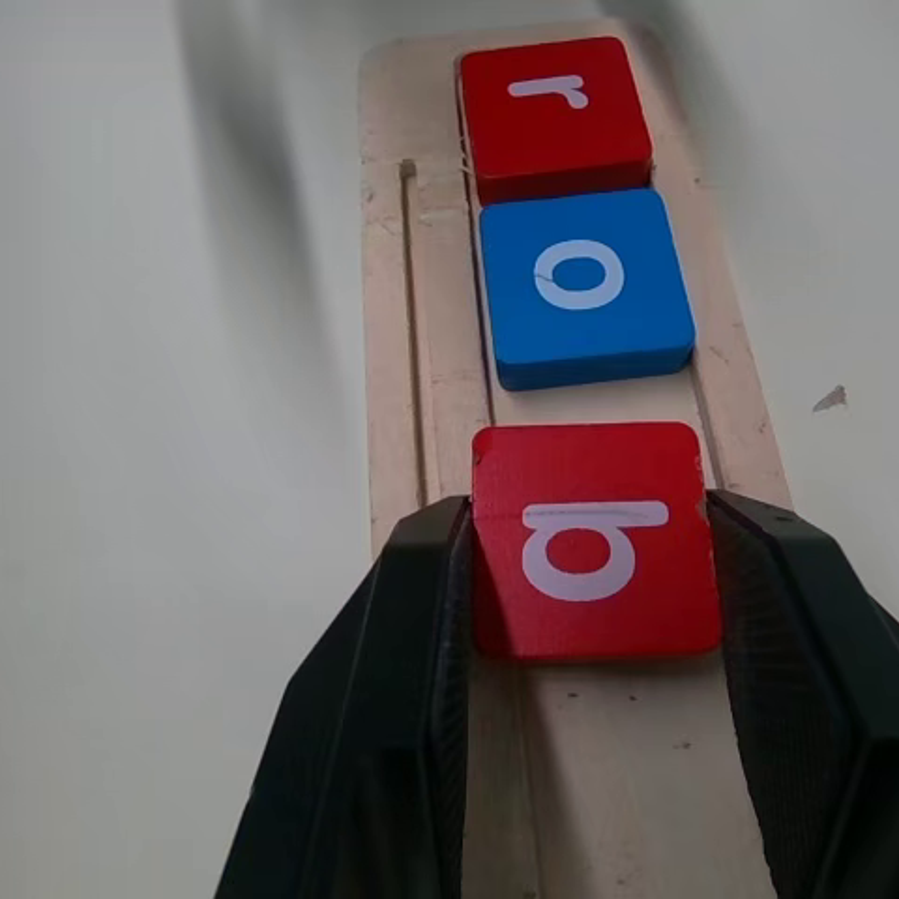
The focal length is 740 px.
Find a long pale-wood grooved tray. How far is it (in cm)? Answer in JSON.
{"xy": [607, 787], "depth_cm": 9.5}
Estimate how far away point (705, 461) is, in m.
0.111
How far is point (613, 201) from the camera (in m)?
0.119
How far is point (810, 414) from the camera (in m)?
0.120
